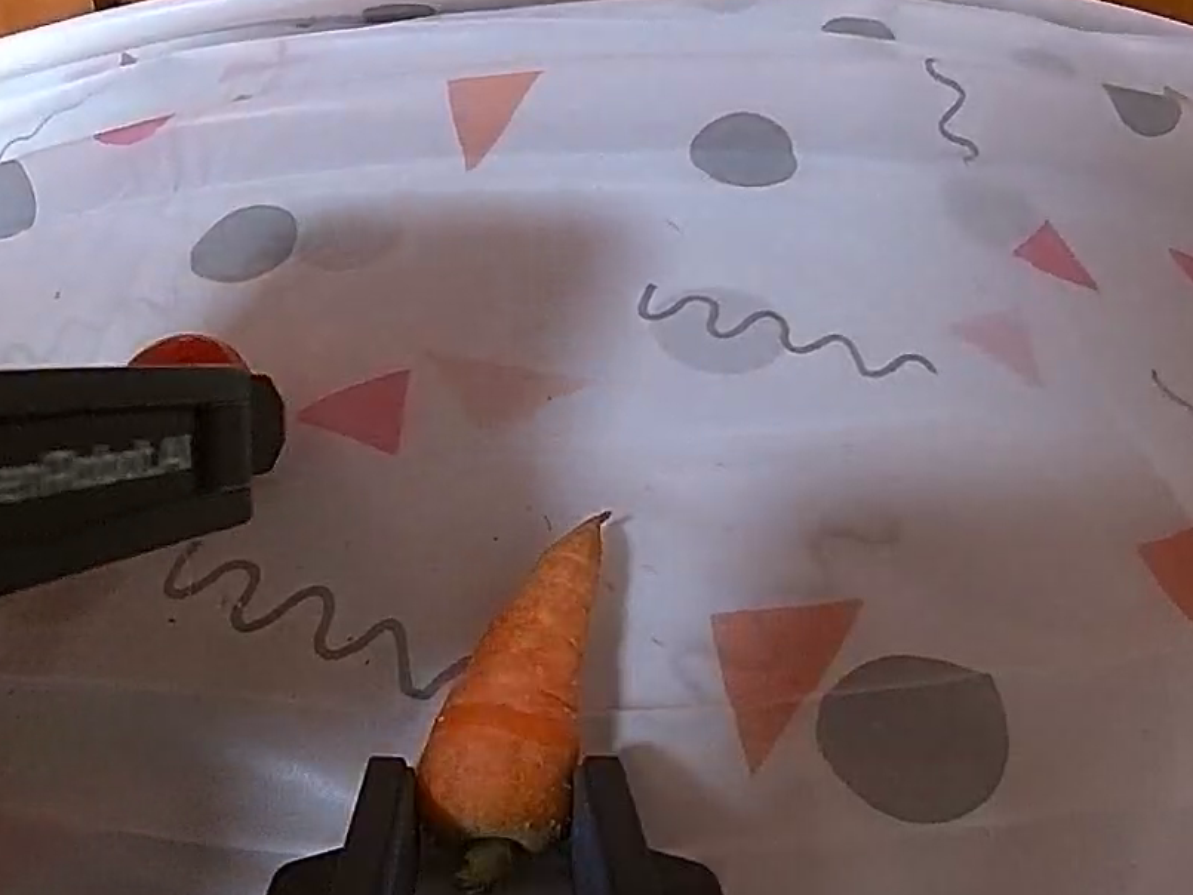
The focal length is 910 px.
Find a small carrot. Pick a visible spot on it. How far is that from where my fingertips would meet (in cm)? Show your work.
Where the fingertips would meet: pixel (497, 792), depth ≈ 12.9 cm
Small carrot: pixel (498, 753), depth ≈ 11.5 cm
Ahead = object depth - fingertip depth = 11.5 - 12.9 = -1.4 cm
Right of the fingertips ≈ 0.0 cm
Down from the fingertips ≈ -0.9 cm
Distance = √(ahead² + right² + down²) = √((-1.4)² + 0.0² + (-0.9)²) = 1.7 cm
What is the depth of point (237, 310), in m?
0.212
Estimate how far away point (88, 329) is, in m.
0.214
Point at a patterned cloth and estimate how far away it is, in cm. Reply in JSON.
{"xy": [1141, 600], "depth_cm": 13.2}
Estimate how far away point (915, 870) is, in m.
0.109
